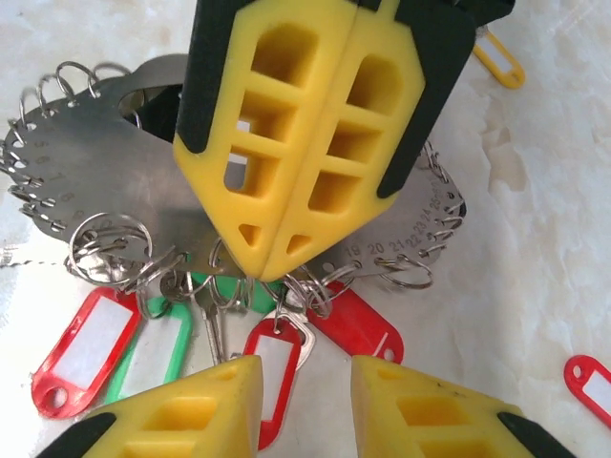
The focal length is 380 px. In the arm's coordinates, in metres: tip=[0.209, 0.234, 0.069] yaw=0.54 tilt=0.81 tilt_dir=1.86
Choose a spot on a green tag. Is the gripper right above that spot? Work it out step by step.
Green tag: pixel (154, 358)
Where the gripper would land: (269, 370)
Gap right in the image ≈ -0.044 m
Gap up in the image ≈ 0.005 m
Image right, in the arm's axes = (cos(yaw), sin(yaw)) = (cos(0.54), sin(0.54)) = (0.858, 0.514)
Image up, in the arm's axes = (-sin(yaw), cos(yaw)) = (-0.514, 0.858)
Move = gap right × image right + gap up × image up = -0.044 × (0.858, 0.514) + 0.005 × (-0.514, 0.858) = (-0.040, -0.018) m
Target = tip + move = (0.209, 0.234) + (-0.040, -0.018) = (0.169, 0.216) m
Length of the move = √((-0.040)² + (-0.018)²) = 0.044 m
Lined up (within 0.02 m)? 0.044 ≥ 0.02, so no
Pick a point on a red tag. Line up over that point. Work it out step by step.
Red tag: pixel (355, 326)
Where the gripper would land: (269, 370)
Gap right in the image ≈ 0.035 m
Gap up in the image ≈ 0.018 m
Image right, in the arm's axes = (cos(yaw), sin(yaw)) = (cos(0.54), sin(0.54)) = (0.858, 0.514)
Image up, in the arm's axes = (-sin(yaw), cos(yaw)) = (-0.514, 0.858)
Move = gap right × image right + gap up × image up = 0.035 × (0.858, 0.514) + 0.018 × (-0.514, 0.858) = (0.021, 0.033) m
Target = tip + move = (0.209, 0.234) + (0.021, 0.033) = (0.230, 0.267) m
Length of the move = √(0.021² + 0.033²) = 0.039 m
Lined up already (within 0.02 m)? 0.039 ≥ 0.02, so no
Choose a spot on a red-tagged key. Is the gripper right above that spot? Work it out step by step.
Red-tagged key: pixel (69, 381)
Where the gripper would land: (269, 370)
Gap right in the image ≈ -0.071 m
Gap up in the image ≈ -0.003 m
Image right, in the arm's axes = (cos(yaw), sin(yaw)) = (cos(0.54), sin(0.54)) = (0.858, 0.514)
Image up, in the arm's axes = (-sin(yaw), cos(yaw)) = (-0.514, 0.858)
Move = gap right × image right + gap up × image up = -0.071 × (0.858, 0.514) + (-0.003) × (-0.514, 0.858) = (-0.059, -0.039) m
Target = tip + move = (0.209, 0.234) + (-0.059, -0.039) = (0.150, 0.195) m
Length of the move = √((-0.059)² + (-0.039)²) = 0.071 m
Lined up (within 0.02 m)? 0.071 ≥ 0.02, so no
